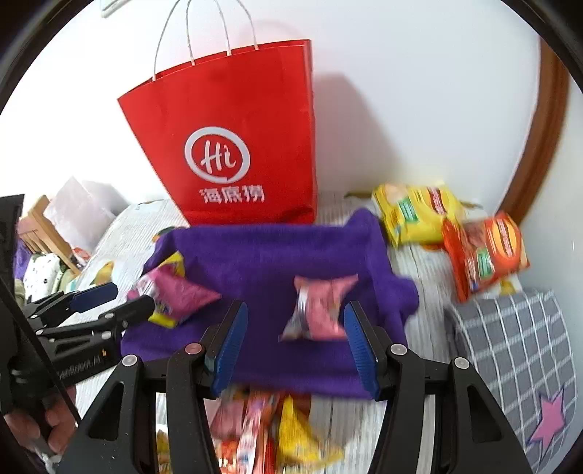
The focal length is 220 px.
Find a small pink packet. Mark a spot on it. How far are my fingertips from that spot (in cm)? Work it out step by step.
Where the fingertips would meet: at (297, 310), depth ~ 12.9 cm
Small pink packet: at (316, 313), depth ~ 21.3 cm
Forward = object depth - fingertip depth = 21.3 - 12.9 = 8.4 cm
Right of the fingertips ~ 1.9 cm
Down from the fingertips ~ 2.7 cm
Straight-line distance = sqrt(forward**2 + right**2 + down**2) = sqrt(8.4**2 + 1.9**2 + 2.7**2) = 9.0 cm
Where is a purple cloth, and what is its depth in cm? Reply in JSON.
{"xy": [251, 264], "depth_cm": 31.3}
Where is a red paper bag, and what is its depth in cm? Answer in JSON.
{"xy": [223, 127], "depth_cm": 20.5}
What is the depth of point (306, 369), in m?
0.211
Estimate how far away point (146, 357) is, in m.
0.193
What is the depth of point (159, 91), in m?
0.160
